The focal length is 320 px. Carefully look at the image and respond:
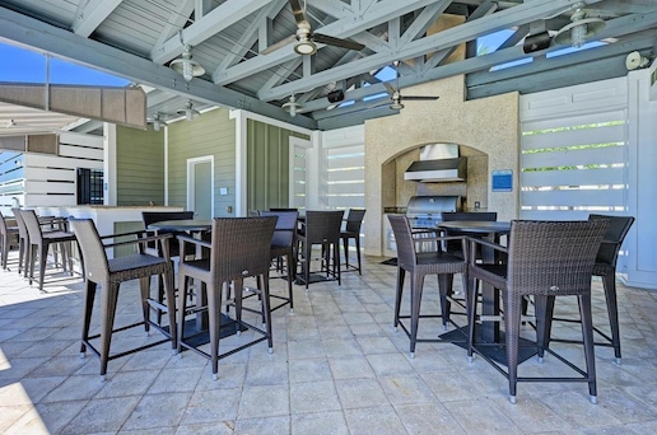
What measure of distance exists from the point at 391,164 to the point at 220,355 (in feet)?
18.2

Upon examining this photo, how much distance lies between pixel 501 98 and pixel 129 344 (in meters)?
6.04

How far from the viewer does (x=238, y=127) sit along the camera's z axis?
617 centimetres

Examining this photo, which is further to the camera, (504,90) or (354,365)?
(504,90)

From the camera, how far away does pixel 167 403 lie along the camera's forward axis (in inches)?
72.0

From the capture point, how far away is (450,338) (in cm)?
270

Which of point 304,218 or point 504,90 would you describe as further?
point 504,90

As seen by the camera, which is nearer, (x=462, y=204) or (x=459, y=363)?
(x=459, y=363)

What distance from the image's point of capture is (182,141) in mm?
7497

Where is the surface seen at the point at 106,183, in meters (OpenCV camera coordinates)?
(-4.92, -0.76, 6.83)

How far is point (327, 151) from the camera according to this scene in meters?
7.88

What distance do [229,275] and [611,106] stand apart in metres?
5.75

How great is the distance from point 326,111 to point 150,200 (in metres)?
4.85

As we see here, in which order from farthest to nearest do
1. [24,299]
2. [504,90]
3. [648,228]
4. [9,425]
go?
[504,90] > [648,228] > [24,299] > [9,425]

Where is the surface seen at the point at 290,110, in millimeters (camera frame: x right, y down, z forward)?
(-701, -1979, 5720)

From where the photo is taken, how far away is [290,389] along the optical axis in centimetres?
199

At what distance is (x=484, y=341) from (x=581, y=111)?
4296 millimetres

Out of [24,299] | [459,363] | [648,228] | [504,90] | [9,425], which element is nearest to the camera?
[9,425]

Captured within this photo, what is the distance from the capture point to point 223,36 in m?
4.95

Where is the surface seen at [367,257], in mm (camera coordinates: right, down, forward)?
(783, 811, 6733)

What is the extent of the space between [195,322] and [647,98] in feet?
20.8

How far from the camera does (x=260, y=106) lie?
6.51 m

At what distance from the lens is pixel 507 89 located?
17.9 ft
